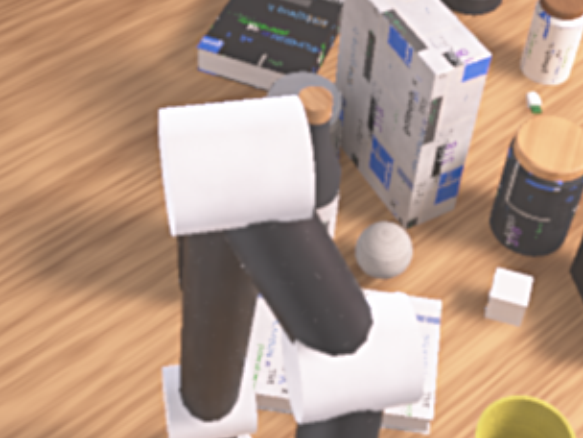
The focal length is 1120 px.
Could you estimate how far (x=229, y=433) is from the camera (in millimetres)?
876

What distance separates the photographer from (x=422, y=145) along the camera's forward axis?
1070mm

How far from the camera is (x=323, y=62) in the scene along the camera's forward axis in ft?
4.350

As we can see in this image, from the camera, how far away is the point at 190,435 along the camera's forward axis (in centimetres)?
86.8

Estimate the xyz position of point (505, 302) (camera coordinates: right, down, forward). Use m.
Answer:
(0.208, 0.081, 1.080)

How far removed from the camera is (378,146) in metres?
1.156

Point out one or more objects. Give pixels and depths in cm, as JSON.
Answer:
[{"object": "box", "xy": [407, 91], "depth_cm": 105.6}, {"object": "jar", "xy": [541, 185], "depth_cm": 106.7}, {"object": "book", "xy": [275, 25], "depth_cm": 131.2}]

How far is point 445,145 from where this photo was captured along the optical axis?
1.091 meters

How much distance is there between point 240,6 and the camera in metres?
1.331

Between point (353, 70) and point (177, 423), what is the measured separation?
0.442 metres

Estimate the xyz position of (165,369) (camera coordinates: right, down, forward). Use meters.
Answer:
(-0.096, 0.115, 0.879)

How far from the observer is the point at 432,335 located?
105.9cm
